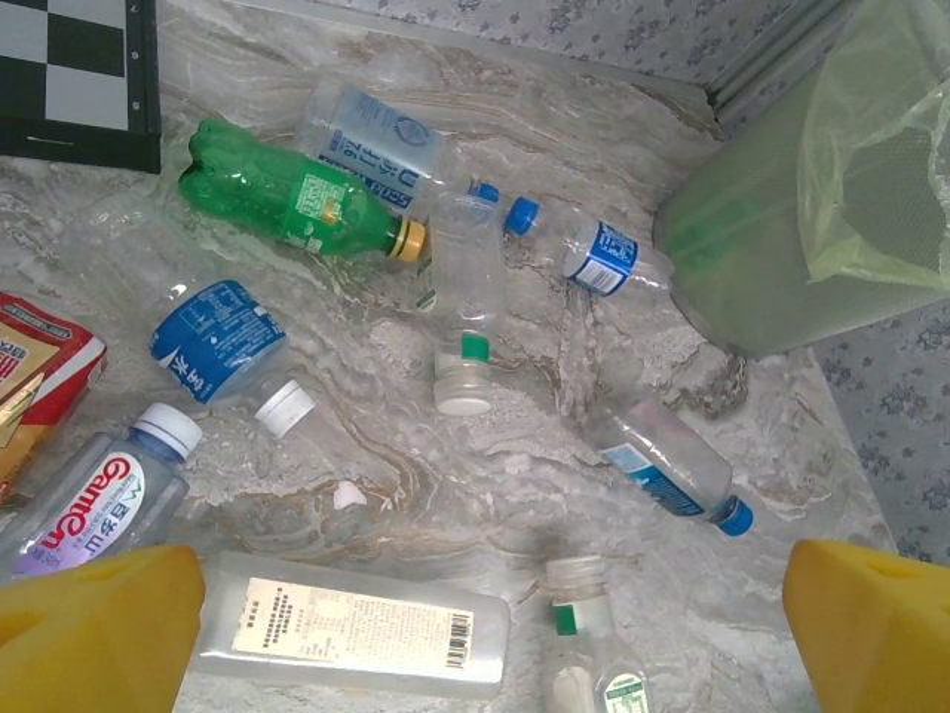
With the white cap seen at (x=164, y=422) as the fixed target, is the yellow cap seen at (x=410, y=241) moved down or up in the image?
down
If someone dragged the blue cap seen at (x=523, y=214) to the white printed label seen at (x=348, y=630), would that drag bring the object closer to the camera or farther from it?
closer
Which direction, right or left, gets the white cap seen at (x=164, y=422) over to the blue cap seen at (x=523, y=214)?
right
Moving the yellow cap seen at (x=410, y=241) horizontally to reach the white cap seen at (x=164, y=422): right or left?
left
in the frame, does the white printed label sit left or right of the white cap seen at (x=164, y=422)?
right
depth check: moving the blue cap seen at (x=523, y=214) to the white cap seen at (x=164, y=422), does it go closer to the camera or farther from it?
closer
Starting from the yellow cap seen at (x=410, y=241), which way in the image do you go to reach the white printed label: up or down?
down
